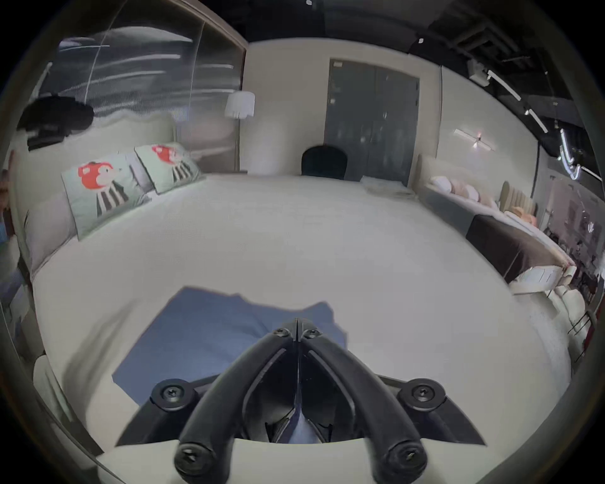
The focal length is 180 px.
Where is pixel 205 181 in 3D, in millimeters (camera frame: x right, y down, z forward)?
(-644, -413, 1039)

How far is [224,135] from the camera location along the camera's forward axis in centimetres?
206.5

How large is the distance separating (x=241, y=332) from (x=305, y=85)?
3033mm

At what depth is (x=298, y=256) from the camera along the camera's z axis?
0.352 metres

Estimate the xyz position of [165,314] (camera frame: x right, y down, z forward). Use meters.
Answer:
(-0.197, 0.103, 0.194)

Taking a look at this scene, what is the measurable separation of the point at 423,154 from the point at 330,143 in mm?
1499

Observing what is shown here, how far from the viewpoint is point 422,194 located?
2217mm

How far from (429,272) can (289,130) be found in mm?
2716

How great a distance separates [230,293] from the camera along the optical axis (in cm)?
25.1

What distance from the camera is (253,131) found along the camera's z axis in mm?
2373

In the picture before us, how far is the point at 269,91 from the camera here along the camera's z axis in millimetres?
2064

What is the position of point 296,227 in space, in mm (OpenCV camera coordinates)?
(-15, -40, 471)

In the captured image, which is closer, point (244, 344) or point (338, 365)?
point (338, 365)

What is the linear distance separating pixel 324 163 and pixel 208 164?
141.8cm

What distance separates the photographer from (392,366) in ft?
0.525

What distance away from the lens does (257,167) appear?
2.636 meters

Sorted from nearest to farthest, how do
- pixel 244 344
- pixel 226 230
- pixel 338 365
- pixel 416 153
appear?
1. pixel 338 365
2. pixel 244 344
3. pixel 226 230
4. pixel 416 153

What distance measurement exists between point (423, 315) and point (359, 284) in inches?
4.78

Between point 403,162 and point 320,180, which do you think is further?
point 403,162

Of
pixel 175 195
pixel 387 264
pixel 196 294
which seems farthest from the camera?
pixel 175 195

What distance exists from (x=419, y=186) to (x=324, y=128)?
5.562 feet

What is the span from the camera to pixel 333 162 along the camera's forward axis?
1.726m

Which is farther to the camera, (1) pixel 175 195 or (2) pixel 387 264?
(1) pixel 175 195
